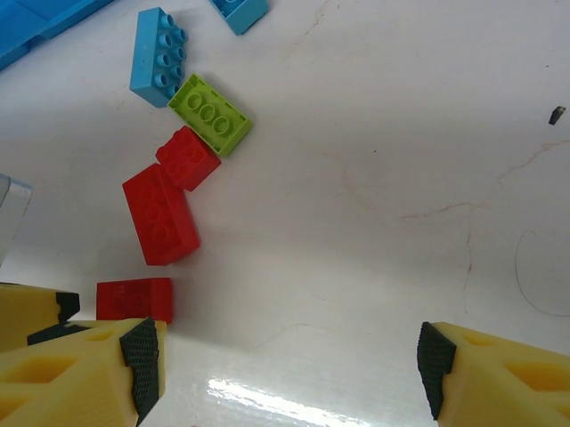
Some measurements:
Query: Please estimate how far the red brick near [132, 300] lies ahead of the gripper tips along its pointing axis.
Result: 11.0 centimetres
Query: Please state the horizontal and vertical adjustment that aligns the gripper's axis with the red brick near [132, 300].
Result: Left 10.2 centimetres / down 8.3 centimetres
